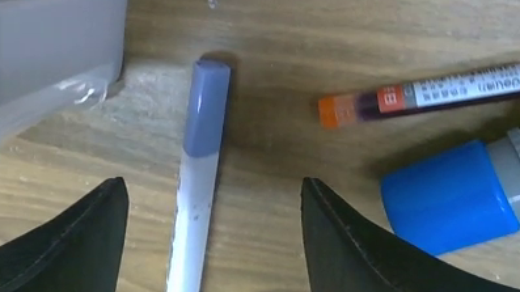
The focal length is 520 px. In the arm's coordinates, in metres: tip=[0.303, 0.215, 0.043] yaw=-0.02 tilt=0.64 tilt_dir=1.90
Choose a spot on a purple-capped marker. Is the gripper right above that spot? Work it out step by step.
Purple-capped marker: at (193, 227)
Going straight down, the gripper lands at: (237, 156)
Offset right in the picture: about -0.015 m
Offset up in the picture: about -0.024 m
Picture right, in the arm's axes = (cos(yaw), sin(yaw)) = (cos(-0.02), sin(-0.02)) = (1.000, -0.020)
Picture up, in the arm's axes = (-sin(yaw), cos(yaw)) = (0.020, 1.000)
Move = offset right * picture right + offset up * picture up = -0.015 * (1.000, -0.020) + (-0.024) * (0.020, 1.000) = (-0.015, -0.024) m
Goal = tip + move = (0.303, 0.215) + (-0.015, -0.024) = (0.288, 0.191) m
Length of the move = sqrt((-0.015)^2 + (-0.024)^2) = 0.028 m
Lined up (within 0.02 m)? 0.028 >= 0.02, so no
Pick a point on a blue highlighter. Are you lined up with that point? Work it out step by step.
Blue highlighter: at (516, 181)
Going straight down, the gripper lands at: (237, 156)
Offset right in the picture: about 0.082 m
Offset up in the picture: about 0.009 m, after correcting for the viewing angle (in raw pixels, the point is below the landing spot)
Picture right, in the arm's axes = (cos(yaw), sin(yaw)) = (cos(-0.02), sin(-0.02)) = (1.000, -0.020)
Picture up, in the arm's axes = (-sin(yaw), cos(yaw)) = (0.020, 1.000)
Move = offset right * picture right + offset up * picture up = 0.082 * (1.000, -0.020) + 0.009 * (0.020, 1.000) = (0.082, 0.007) m
Goal = tip + move = (0.303, 0.215) + (0.082, 0.007) = (0.385, 0.222) m
Length of the move = sqrt(0.082^2 + 0.007^2) = 0.082 m
Lined up (within 0.02 m)? 0.082 >= 0.02, so no
